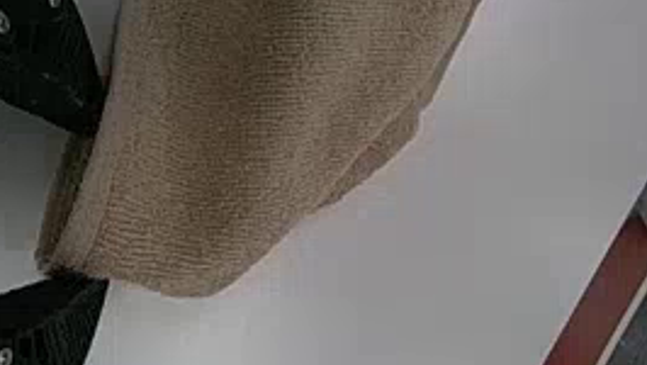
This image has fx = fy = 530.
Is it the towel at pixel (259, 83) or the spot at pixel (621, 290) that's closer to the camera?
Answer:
the towel at pixel (259, 83)
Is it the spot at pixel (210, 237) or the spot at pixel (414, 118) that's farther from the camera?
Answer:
the spot at pixel (414, 118)
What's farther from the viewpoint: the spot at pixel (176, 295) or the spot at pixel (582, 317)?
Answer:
the spot at pixel (582, 317)
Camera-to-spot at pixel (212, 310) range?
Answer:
24.2 cm
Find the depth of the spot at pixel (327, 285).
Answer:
28.0 cm
